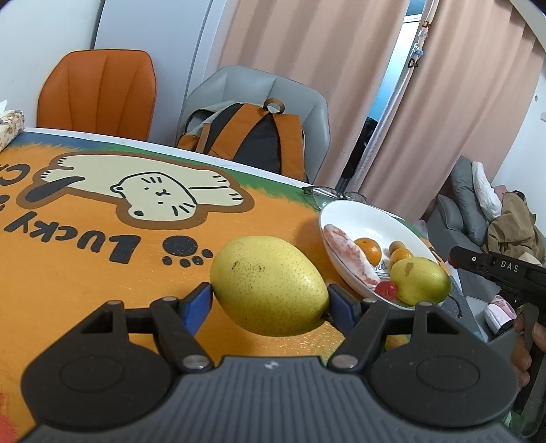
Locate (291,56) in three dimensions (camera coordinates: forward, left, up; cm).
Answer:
(117.0, -11.8, 94.4)

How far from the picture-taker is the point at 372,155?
151.4 centimetres

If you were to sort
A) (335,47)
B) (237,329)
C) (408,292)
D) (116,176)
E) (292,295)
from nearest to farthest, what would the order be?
(292,295) < (237,329) < (408,292) < (116,176) < (335,47)

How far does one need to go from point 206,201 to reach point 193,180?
5.3 cm

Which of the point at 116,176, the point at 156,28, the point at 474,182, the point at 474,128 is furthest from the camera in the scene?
the point at 474,182

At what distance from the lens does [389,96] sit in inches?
53.55

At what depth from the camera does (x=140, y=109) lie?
759mm

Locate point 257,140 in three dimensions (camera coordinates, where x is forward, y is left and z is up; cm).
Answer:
(65.7, 3.6, 23.4)

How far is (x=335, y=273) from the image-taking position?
0.30 m

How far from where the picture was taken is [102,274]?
192 mm

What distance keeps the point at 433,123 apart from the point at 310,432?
1.87m

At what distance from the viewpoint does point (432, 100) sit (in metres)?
1.26

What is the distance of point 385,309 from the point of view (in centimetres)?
9.0

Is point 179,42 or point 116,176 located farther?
point 179,42

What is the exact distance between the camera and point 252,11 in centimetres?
100.2

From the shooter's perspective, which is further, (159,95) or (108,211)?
(159,95)

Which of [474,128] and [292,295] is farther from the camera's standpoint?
[474,128]

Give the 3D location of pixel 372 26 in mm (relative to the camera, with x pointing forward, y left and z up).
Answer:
(1032, -586, 1163)

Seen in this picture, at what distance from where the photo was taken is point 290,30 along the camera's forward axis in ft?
3.52

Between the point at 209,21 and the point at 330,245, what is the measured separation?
3.123 ft

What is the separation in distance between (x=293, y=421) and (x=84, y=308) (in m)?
0.20

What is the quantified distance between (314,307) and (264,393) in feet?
0.27

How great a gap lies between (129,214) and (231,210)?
13.2cm
